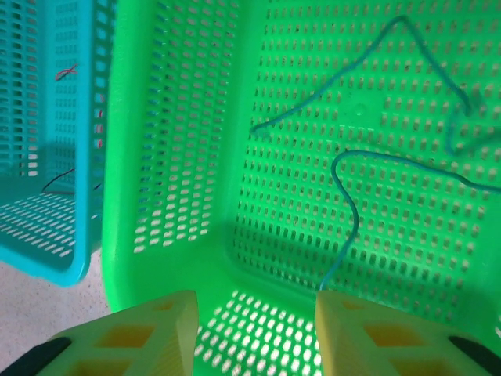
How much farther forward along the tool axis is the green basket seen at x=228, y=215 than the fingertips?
16.0 centimetres more.

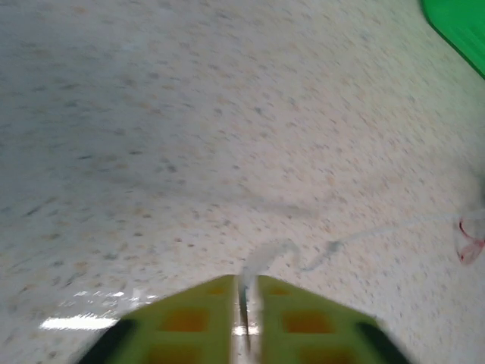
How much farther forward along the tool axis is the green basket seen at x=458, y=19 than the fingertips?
20.8 centimetres more.

